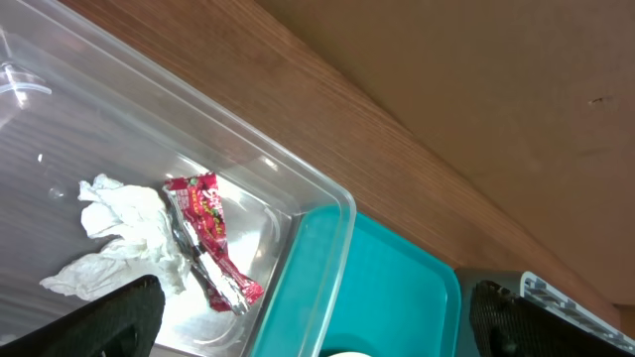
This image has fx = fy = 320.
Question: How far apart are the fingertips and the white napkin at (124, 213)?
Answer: about 23.7 cm

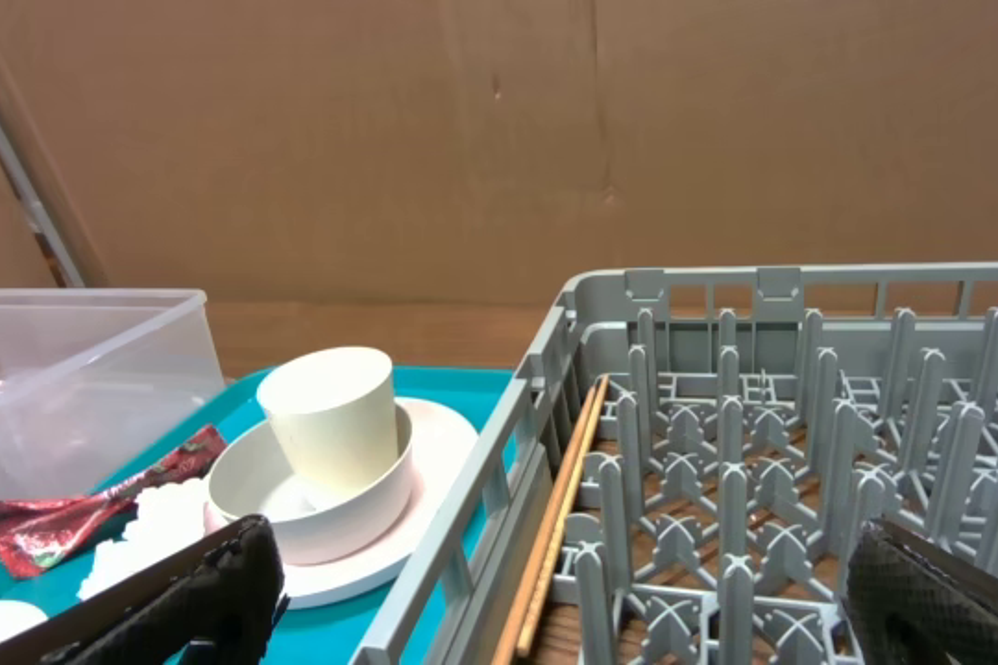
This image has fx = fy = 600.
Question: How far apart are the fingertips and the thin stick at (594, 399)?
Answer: about 34.2 cm

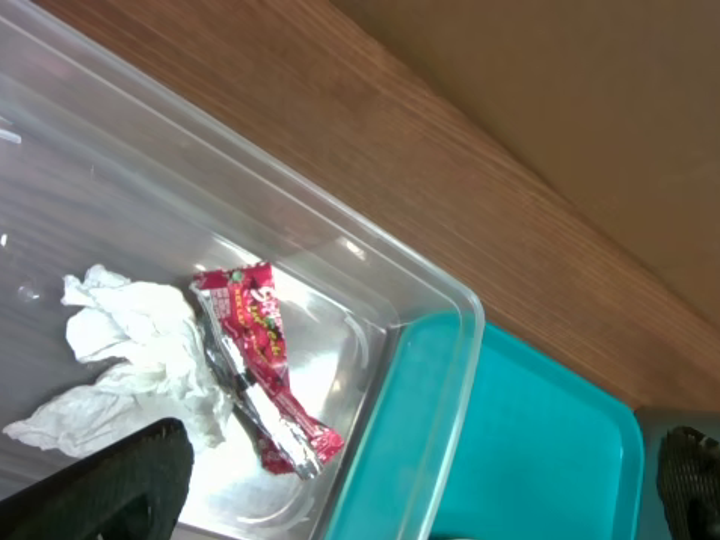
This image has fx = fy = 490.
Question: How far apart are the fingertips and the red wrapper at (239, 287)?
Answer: about 23.0 cm

